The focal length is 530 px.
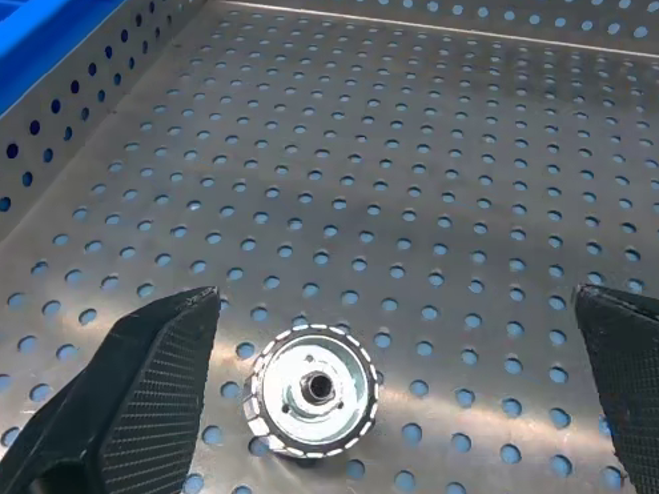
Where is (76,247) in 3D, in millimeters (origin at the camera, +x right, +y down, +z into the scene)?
(-114, 0, 237)

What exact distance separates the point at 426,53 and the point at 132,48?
18.3 cm

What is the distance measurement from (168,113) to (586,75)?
0.259m

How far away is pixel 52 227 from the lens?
0.803 feet

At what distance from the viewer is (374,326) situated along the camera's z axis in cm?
21.3

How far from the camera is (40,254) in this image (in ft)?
0.768

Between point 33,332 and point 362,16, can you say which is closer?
point 33,332

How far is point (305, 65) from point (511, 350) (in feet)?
0.715

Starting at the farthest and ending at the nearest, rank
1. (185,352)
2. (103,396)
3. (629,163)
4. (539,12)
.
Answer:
(539,12) → (629,163) → (185,352) → (103,396)

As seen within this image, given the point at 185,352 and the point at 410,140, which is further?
the point at 410,140

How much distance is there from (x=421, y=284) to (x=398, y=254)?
18 mm

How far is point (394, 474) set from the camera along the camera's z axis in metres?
0.176

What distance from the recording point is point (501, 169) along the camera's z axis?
10.78 inches

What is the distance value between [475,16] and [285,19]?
130 millimetres

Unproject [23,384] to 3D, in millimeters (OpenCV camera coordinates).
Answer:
(-113, 51, 195)

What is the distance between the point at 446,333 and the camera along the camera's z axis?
21.2 cm

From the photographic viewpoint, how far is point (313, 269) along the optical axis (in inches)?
9.14

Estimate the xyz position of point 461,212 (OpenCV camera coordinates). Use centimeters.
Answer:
(6.4, -1.7, 25.5)

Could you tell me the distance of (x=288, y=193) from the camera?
261mm

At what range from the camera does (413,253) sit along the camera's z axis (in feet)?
0.782

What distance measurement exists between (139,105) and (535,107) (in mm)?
232

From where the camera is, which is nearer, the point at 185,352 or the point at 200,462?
the point at 185,352

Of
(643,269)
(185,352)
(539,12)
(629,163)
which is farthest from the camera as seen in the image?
(539,12)
